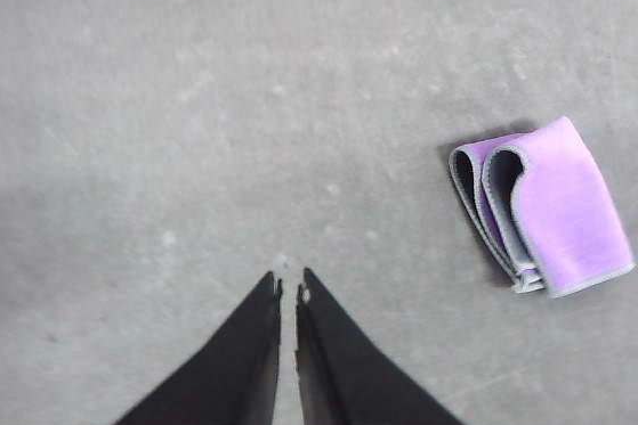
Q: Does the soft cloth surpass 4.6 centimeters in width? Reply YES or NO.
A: YES
